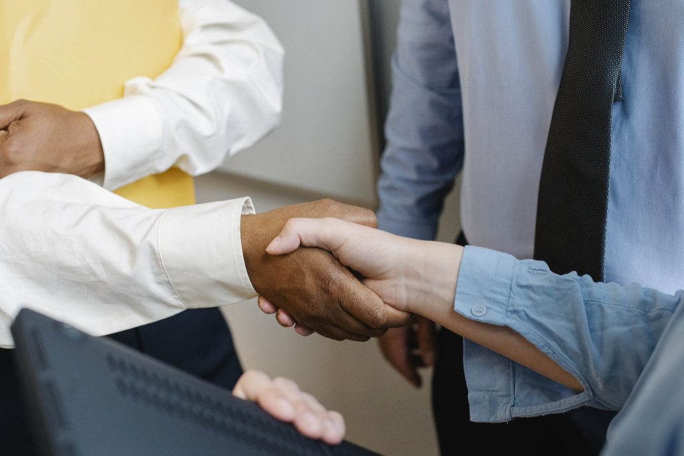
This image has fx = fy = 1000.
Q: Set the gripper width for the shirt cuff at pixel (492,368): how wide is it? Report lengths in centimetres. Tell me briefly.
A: About 6.0 cm.
